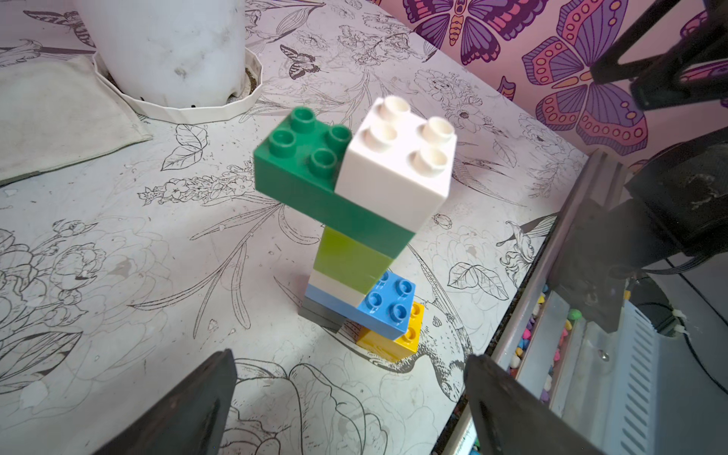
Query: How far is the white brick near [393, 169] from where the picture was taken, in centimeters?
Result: 7.4
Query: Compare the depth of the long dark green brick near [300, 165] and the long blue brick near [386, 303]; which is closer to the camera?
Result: long dark green brick
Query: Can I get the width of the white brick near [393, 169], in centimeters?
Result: 3.2
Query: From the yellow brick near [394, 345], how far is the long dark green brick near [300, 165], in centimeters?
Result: 13.3
